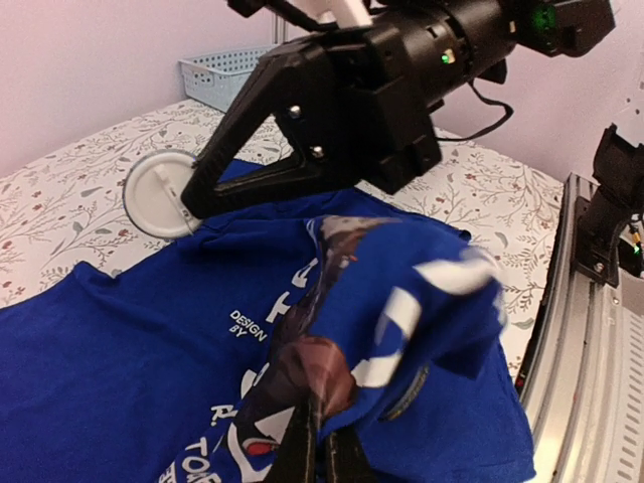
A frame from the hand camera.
Q1. How far is the spot at pixel [304, 211] from where the picture was taken in centimeters?
A1. Along the camera's viewing axis, the spot at pixel [304, 211] is 35.5 cm out.

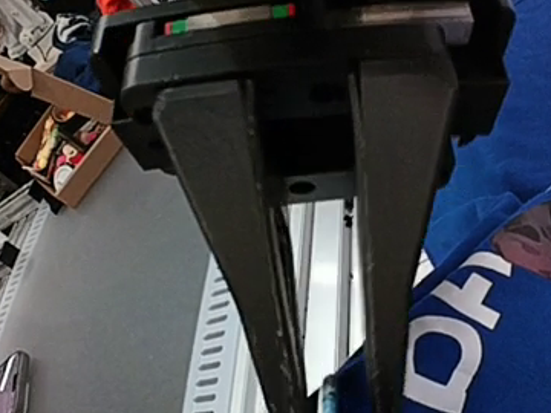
Q2. How far is the spot at pixel [89, 370] from where the picture was taken in centimeters?
A2. Along the camera's viewing axis, the spot at pixel [89, 370] is 39.2 cm out.

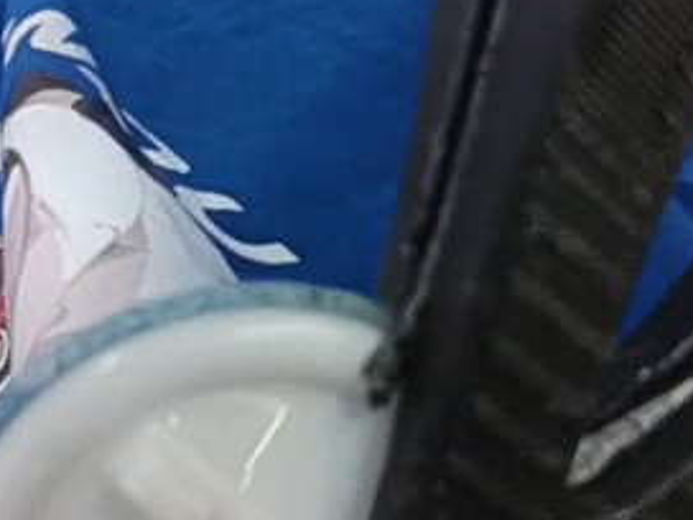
Q3. How far is the spot at pixel [281, 151] from where the picture was taken in centimeters?
A3. Along the camera's viewing axis, the spot at pixel [281, 151] is 22.2 cm out.

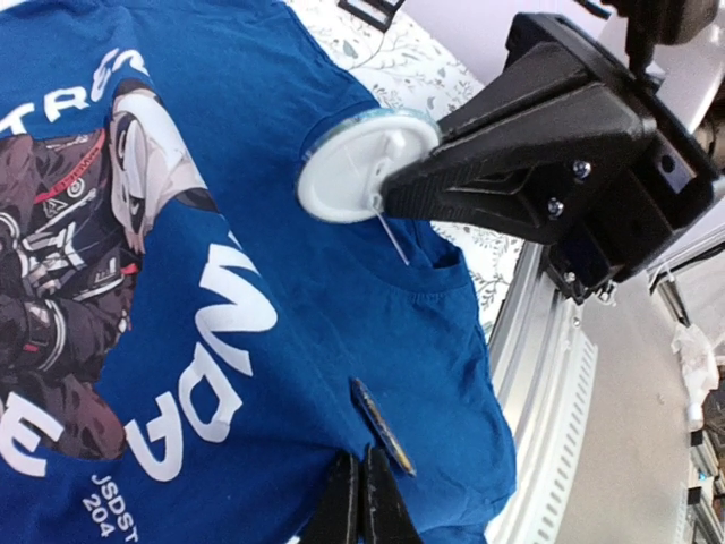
Q4. How far is the spot at pixel [273, 126] from where the picture was taken in centimeters?
A4. Along the camera's viewing axis, the spot at pixel [273, 126] is 24.6 cm out.

